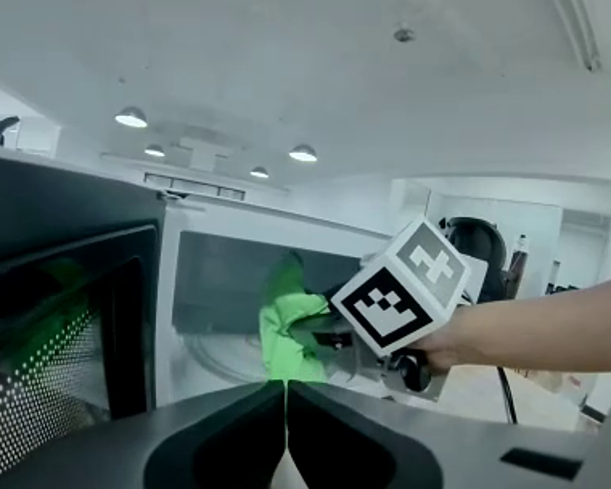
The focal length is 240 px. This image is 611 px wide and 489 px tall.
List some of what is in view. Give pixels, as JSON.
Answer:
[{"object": "glass turntable plate", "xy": [219, 357]}]

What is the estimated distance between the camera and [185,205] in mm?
182

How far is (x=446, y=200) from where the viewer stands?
5016mm

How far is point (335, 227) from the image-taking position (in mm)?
242

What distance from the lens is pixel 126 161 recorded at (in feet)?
19.01

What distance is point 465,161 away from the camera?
2947 mm

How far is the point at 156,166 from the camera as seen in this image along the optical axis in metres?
6.19
